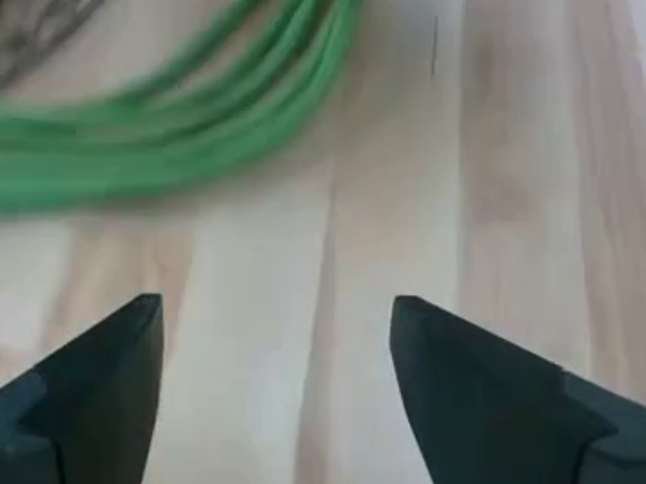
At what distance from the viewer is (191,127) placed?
22.4cm

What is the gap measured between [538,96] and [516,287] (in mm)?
89

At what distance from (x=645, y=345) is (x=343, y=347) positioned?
0.11m

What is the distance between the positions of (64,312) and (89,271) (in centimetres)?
1.7

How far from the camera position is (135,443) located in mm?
84

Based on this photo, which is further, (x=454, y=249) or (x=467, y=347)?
(x=454, y=249)

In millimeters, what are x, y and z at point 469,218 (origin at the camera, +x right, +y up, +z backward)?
(54, 9, -234)

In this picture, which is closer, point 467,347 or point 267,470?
point 467,347

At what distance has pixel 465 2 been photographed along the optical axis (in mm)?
280

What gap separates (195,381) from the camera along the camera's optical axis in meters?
0.19

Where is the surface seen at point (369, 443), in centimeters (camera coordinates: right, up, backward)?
(1.4, -6.4, -19.3)

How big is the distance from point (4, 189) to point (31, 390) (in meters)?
0.16

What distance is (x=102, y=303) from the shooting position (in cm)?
19.3

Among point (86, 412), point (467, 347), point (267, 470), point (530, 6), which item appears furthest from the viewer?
point (530, 6)

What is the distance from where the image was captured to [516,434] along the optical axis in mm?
74

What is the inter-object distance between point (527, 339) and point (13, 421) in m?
0.19

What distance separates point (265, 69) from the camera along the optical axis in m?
0.24

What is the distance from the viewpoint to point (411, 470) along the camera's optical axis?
192 millimetres

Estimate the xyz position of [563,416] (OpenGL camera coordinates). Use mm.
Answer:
(25, -19, -68)

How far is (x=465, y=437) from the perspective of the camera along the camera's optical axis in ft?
0.28

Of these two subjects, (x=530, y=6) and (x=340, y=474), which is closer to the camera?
(x=340, y=474)

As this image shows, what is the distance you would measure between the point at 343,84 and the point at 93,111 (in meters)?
0.10

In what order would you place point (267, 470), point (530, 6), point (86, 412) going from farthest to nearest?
point (530, 6)
point (267, 470)
point (86, 412)
